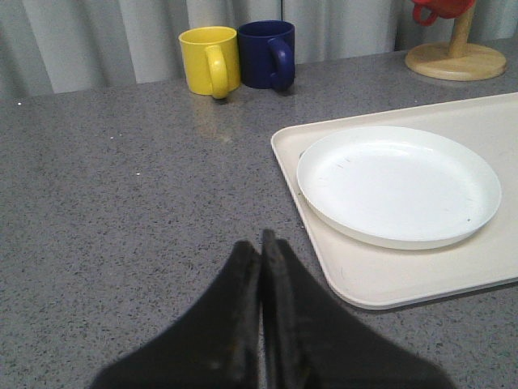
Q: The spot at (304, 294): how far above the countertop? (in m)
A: 0.178 m
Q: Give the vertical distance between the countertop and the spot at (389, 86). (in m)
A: 0.000 m
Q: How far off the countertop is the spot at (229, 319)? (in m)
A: 0.184 m
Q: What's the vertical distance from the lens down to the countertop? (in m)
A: 0.249 m
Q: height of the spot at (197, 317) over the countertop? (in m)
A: 0.184 m
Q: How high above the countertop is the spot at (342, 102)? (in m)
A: 0.000 m
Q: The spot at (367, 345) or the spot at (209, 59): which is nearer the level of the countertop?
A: The spot at (209, 59)
